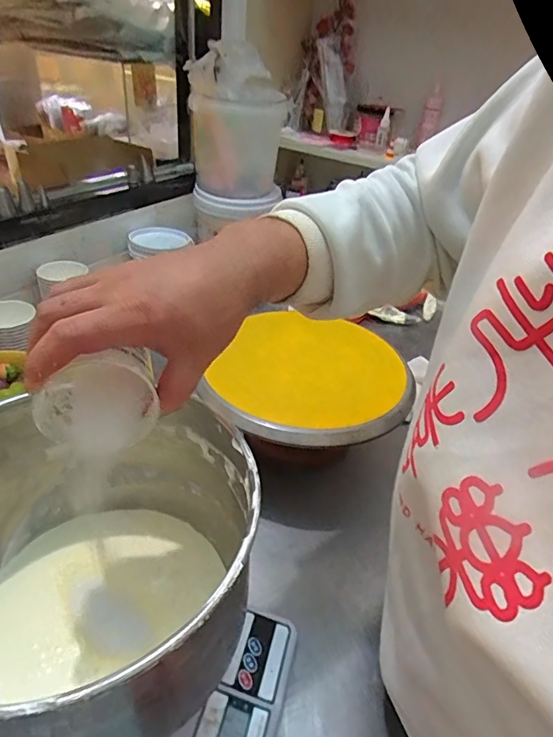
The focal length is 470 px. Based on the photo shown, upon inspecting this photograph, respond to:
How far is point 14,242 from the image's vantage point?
2.560 feet

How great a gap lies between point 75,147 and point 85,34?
9.63 inches

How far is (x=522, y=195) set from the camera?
275 mm

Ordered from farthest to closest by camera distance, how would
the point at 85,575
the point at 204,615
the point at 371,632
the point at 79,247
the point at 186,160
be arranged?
1. the point at 186,160
2. the point at 79,247
3. the point at 371,632
4. the point at 85,575
5. the point at 204,615

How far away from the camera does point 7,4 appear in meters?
1.05

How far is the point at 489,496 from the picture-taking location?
221mm

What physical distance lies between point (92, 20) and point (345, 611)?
1238 millimetres

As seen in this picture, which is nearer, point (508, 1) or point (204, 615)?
point (204, 615)

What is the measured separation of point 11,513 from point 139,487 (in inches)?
4.11

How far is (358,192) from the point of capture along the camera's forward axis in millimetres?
357

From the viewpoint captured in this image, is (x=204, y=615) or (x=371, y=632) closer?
(x=204, y=615)

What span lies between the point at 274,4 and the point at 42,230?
798 mm

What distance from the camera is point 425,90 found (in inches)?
46.43

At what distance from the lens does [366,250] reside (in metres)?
0.35

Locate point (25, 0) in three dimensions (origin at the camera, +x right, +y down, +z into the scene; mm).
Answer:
(-562, -822, 1038)

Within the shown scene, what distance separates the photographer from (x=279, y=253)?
310 mm

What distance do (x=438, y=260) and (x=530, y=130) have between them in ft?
0.40

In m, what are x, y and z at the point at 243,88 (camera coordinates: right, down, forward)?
(-0.073, -0.623, 1.036)

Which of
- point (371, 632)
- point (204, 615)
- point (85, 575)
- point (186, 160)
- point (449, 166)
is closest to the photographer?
point (204, 615)

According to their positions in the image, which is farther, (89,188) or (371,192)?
(89,188)

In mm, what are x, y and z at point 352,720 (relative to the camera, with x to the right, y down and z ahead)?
(67, 311, 411)

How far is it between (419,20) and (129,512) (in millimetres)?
1320

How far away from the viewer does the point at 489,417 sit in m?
0.23
